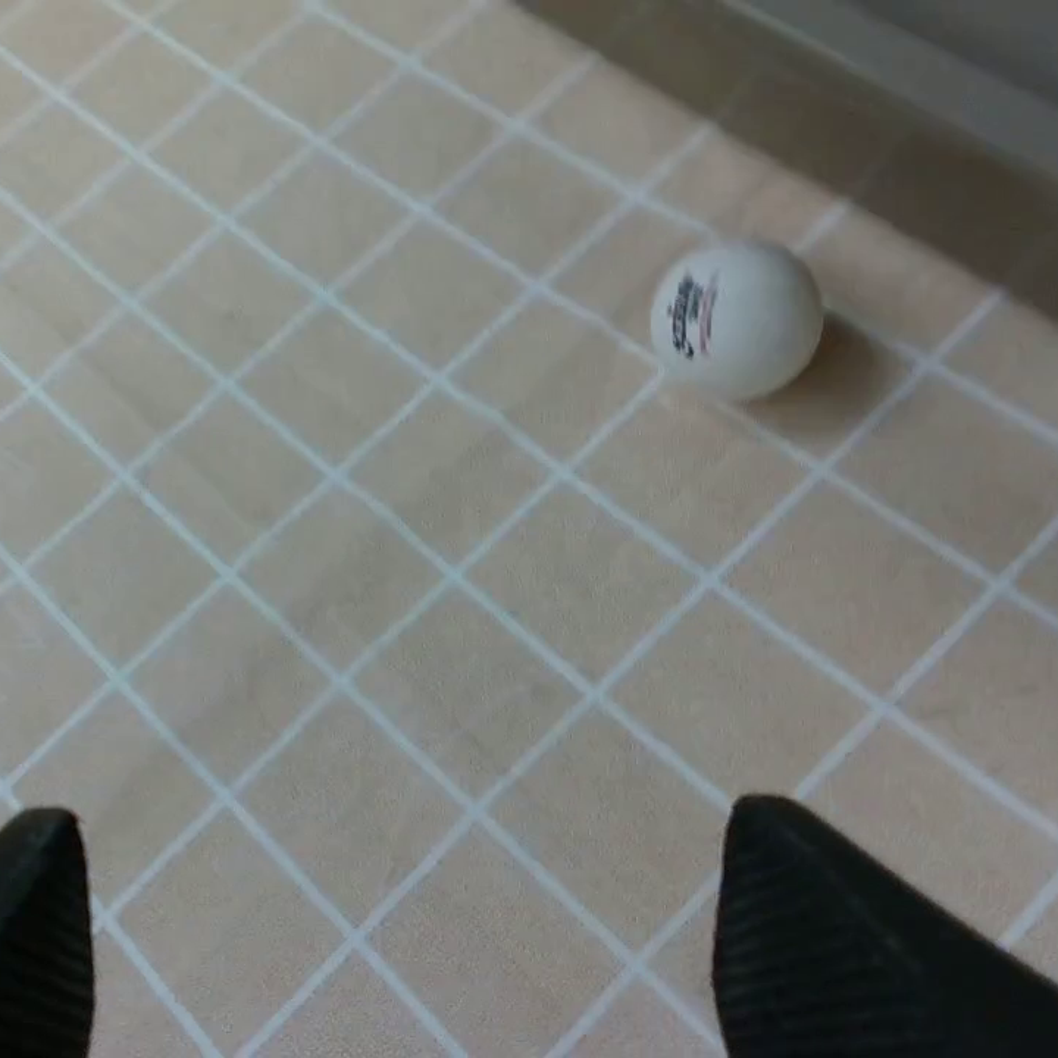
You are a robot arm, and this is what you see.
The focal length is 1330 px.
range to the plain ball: 309 mm
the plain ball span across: 39 mm
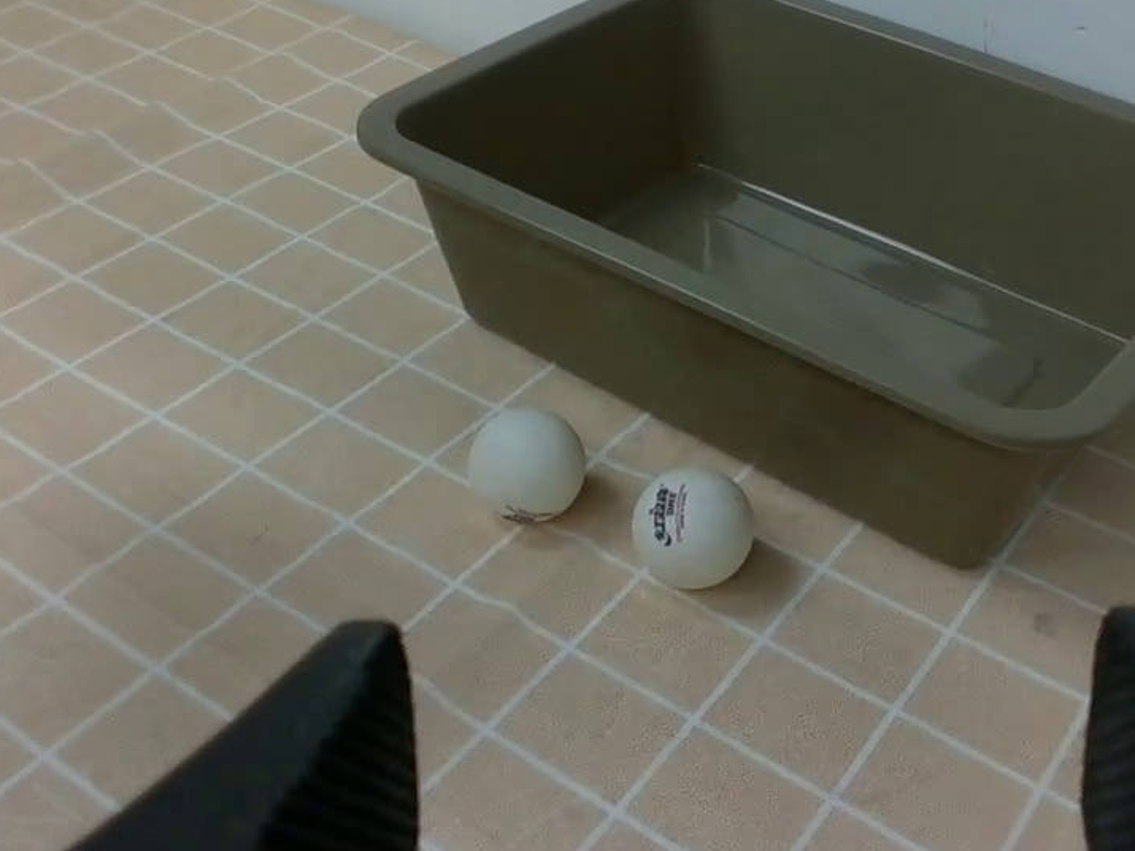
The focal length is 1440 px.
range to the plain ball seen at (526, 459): 480 mm
